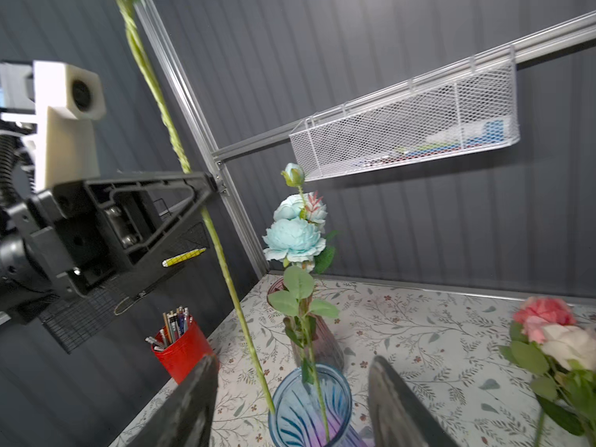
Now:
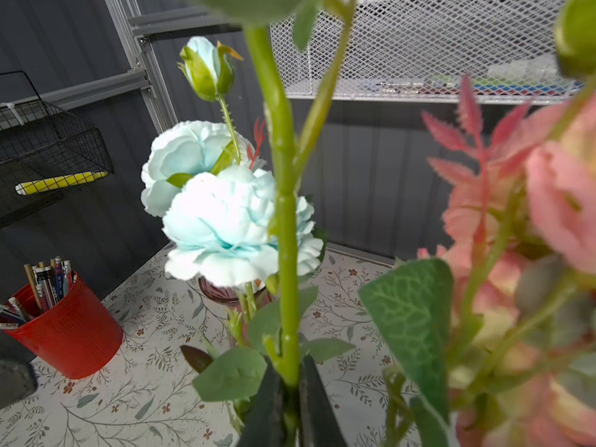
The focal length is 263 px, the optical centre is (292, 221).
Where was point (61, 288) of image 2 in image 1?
[182, 327]
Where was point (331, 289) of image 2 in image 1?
[370, 313]
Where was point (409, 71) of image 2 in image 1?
[381, 150]
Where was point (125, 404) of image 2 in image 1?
[226, 408]
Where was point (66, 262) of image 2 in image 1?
[185, 309]
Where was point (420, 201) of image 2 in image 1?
[427, 230]
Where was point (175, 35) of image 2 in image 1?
[238, 156]
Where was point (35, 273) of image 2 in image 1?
[168, 318]
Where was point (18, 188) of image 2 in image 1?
[163, 263]
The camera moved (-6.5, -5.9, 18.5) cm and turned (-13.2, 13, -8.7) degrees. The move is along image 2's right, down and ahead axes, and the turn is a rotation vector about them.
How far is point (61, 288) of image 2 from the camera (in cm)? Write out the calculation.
In image 1: (182, 327)
Lens distortion: small, but non-square pixels can throw off triangulation
Estimated depth ≈ 44.7 cm
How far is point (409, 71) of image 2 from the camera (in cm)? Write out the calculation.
In image 1: (381, 150)
Lens distortion: small, but non-square pixels can throw off triangulation
Estimated depth ≈ 33.4 cm
